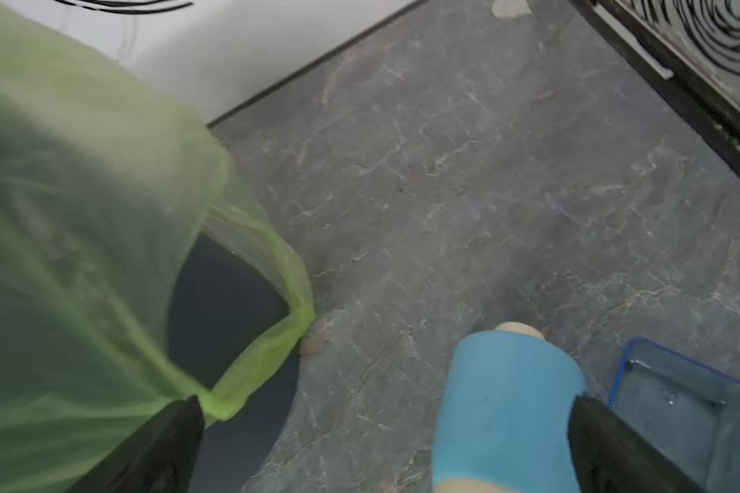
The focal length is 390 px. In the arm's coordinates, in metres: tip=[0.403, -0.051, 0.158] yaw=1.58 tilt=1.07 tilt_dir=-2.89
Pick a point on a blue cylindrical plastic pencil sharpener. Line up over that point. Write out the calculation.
Blue cylindrical plastic pencil sharpener: pixel (507, 415)
Spot straight below the gripper: (451, 429)
Offset right in the image ≈ 0.020 m
Offset up in the image ≈ 0.004 m
Image right, in the arm's axes = (cos(yaw), sin(yaw)) = (cos(1.58), sin(1.58)) = (-0.009, 1.000)
Image up, in the arm's axes = (-sin(yaw), cos(yaw)) = (-1.000, -0.009)
Move = offset right · image right + offset up · image up = 0.020 · (-0.009, 1.000) + 0.004 · (-1.000, -0.009) = (-0.004, 0.020) m
New position = tip + move = (0.403, -0.051) + (-0.004, 0.020) = (0.399, -0.031) m
Length of the move = √((-0.004)² + 0.020²) = 0.02040 m
Lined up before moving (within 0.02 m)? 0.02040 ≥ 0.02, so no
